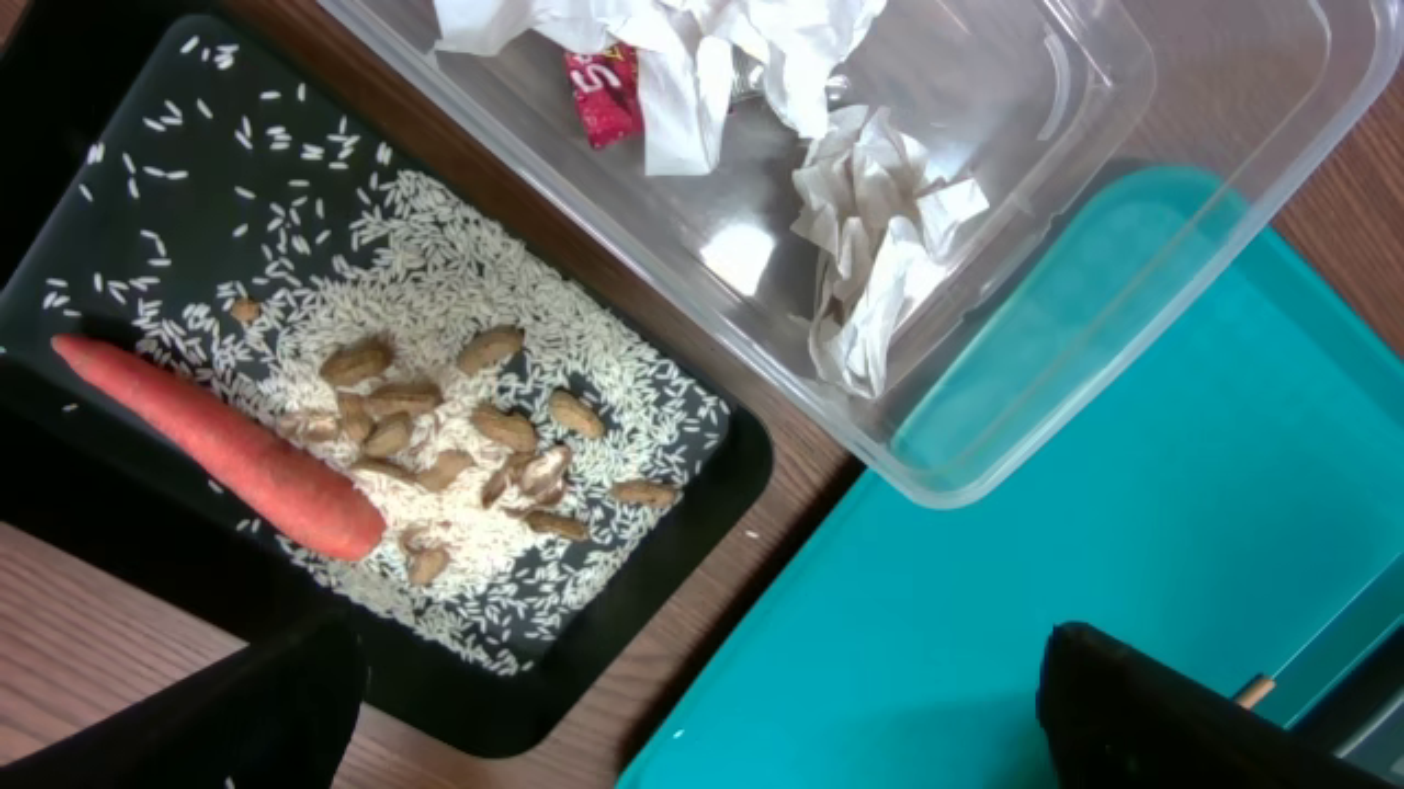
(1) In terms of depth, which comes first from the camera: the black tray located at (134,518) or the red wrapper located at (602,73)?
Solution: The red wrapper is closer.
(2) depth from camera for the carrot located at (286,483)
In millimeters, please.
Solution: Depth: 268 millimeters.
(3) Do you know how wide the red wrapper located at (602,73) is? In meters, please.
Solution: Probably around 0.020 meters.
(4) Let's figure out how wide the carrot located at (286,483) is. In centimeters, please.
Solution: 2.3 centimeters, roughly.
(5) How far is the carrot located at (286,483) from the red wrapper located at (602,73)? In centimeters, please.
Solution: Looks like 19.0 centimeters.
